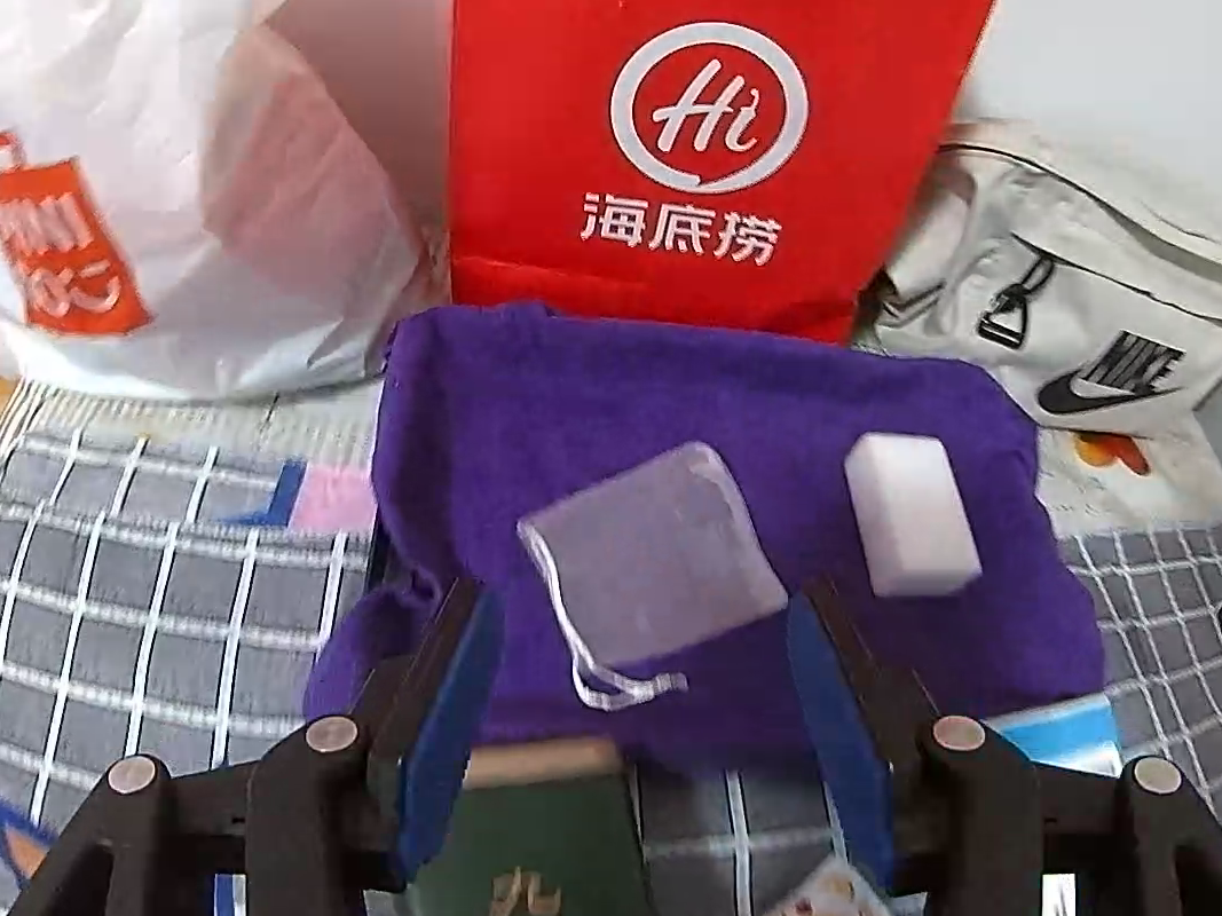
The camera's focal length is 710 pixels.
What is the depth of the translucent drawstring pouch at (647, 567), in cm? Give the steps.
Real size ≈ 8.6 cm
Endpoints: (608, 478), (684, 649)
Apparent size = √((684 − 608)² + (649 − 478)²) = 187 px
Distance from the camera = focal length × real size / apparent size = 710 × 8.6 / 187 = 32.7 cm
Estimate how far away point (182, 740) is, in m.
0.219
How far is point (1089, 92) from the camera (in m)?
0.390
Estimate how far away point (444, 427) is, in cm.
32.7
